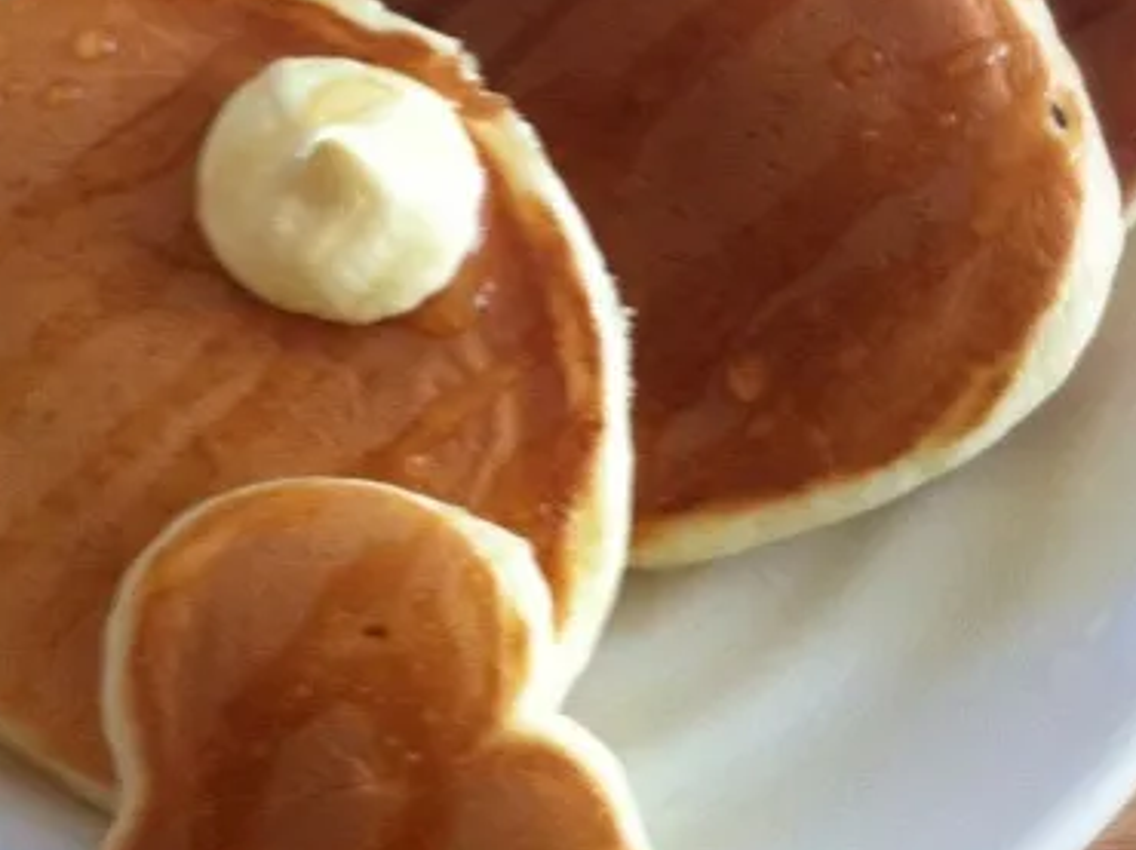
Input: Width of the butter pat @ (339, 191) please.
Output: It measures about 3.1 cm.
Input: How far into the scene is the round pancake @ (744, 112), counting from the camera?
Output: Maybe 41.7 cm.
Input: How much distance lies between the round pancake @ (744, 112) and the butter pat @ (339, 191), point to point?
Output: That's roughly 5.9 cm.
